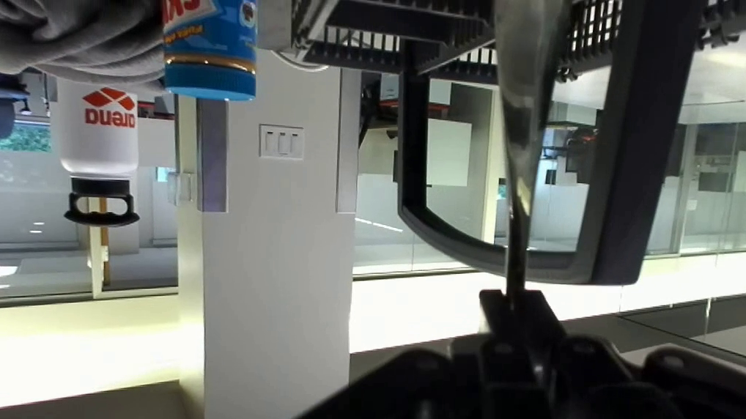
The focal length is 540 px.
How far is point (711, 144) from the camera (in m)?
4.705
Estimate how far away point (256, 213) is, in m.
1.778
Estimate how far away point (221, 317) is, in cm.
178.5
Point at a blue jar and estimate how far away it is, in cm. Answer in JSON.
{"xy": [211, 26], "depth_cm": 40.7}
